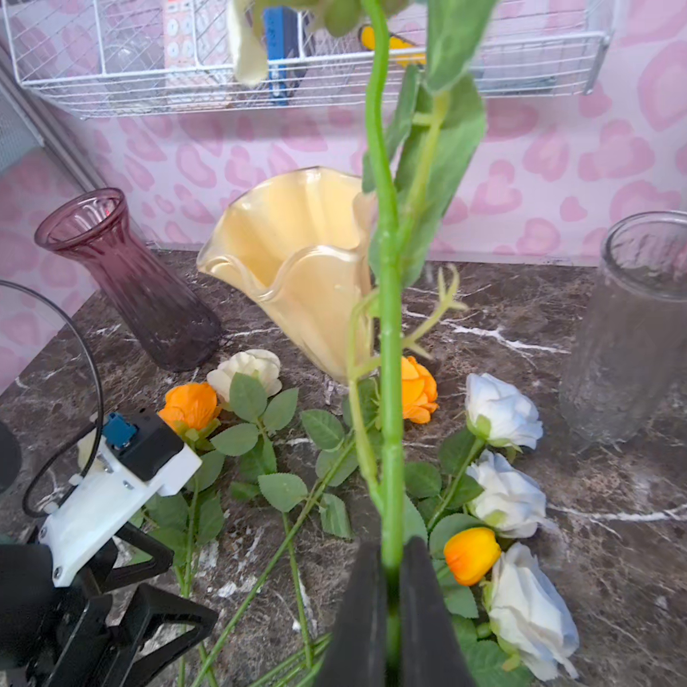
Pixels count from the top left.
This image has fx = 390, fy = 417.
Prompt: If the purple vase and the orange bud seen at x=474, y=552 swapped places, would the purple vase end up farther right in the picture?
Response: Yes.

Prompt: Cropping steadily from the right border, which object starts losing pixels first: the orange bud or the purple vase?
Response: The orange bud.

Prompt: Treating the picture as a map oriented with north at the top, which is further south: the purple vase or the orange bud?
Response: The orange bud.

